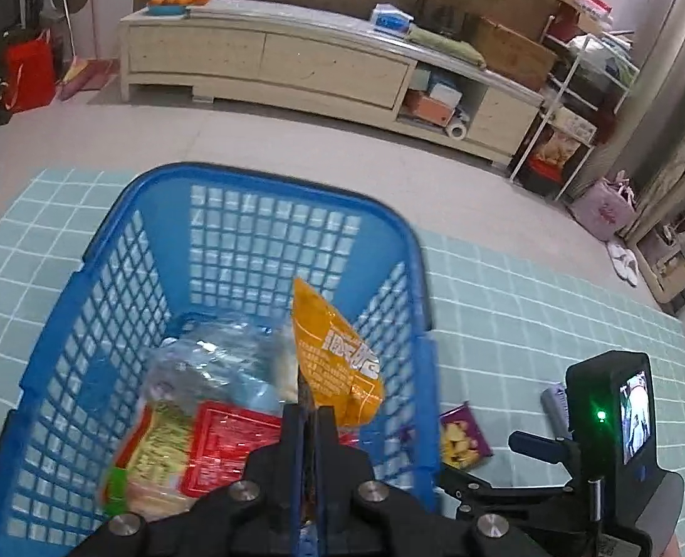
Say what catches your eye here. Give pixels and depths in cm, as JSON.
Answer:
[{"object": "pink bag", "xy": [607, 207], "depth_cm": 149.8}, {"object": "long beige cabinet", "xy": [300, 63], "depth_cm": 127.9}, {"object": "orange snack bag", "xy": [331, 357], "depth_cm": 12.6}, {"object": "blue basket", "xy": [99, 301], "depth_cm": 17.2}]

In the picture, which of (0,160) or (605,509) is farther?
(0,160)

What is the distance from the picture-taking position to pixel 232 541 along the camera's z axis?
0.060 meters

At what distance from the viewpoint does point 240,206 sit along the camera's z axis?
0.240m

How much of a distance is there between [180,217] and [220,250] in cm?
3.9

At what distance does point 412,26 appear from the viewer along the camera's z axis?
48.99 inches

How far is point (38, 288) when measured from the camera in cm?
26.6

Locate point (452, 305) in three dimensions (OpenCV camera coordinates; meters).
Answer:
(0.113, 0.026, 0.384)

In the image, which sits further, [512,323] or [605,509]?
[512,323]

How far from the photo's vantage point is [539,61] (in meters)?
1.282

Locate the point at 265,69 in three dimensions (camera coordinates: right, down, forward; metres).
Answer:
(-0.271, -0.802, 1.290)

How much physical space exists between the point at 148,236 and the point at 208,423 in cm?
12.2

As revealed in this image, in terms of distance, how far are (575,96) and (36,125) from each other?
2.211 m

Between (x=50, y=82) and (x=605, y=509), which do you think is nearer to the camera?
(x=605, y=509)

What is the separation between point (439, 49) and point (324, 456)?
1552 millimetres

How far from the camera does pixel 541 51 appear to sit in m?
1.245

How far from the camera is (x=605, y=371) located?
14.6 centimetres

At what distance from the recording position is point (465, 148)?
5.189 feet
